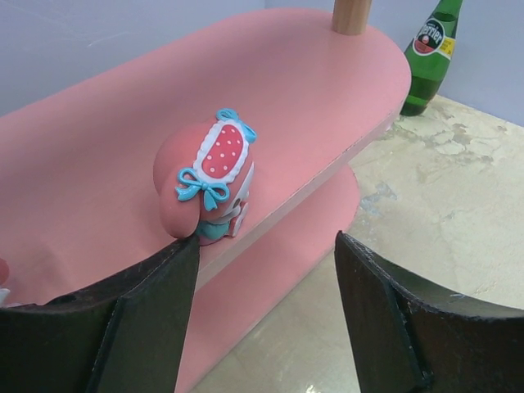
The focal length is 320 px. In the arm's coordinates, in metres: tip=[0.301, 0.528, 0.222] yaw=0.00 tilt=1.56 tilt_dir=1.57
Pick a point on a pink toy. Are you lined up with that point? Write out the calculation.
Pink toy: pixel (205, 167)
Spot straight below the gripper: (270, 354)
Offset right in the picture ≈ -0.022 m
Offset up in the picture ≈ 0.007 m
Picture right, in the arm's axes = (cos(yaw), sin(yaw)) = (cos(0.00), sin(0.00)) = (1.000, 0.000)
Picture up, in the arm's axes = (-sin(yaw), cos(yaw)) = (0.000, 1.000)
Move = offset right × picture right + offset up × picture up = -0.022 × (1.000, 0.000) + 0.007 × (0.000, 1.000) = (-0.022, 0.007) m
New position = tip + move = (0.301, 0.528) + (-0.022, 0.007) = (0.279, 0.535) m
Distance to move = √((-0.022)² + 0.007²) = 0.023 m
Lined up (within 0.02 m)? 0.023 ≥ 0.02, so no
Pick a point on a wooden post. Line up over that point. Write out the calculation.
Wooden post: pixel (350, 12)
Spot straight below the gripper: (270, 354)
Offset right in the picture ≈ 0.068 m
Offset up in the picture ≈ 0.203 m
Picture right, in the arm's axes = (cos(yaw), sin(yaw)) = (cos(0.00), sin(0.00)) = (1.000, 0.000)
Picture up, in the arm's axes = (-sin(yaw), cos(yaw)) = (0.000, 1.000)
Move = offset right × picture right + offset up × picture up = 0.068 × (1.000, 0.000) + 0.203 × (0.000, 1.000) = (0.068, 0.203) m
New position = tip + move = (0.301, 0.528) + (0.068, 0.203) = (0.369, 0.731) m
Distance to move = √(0.068² + 0.203²) = 0.214 m
Lined up before moving (within 0.02 m)? 0.214 ≥ 0.02, so no
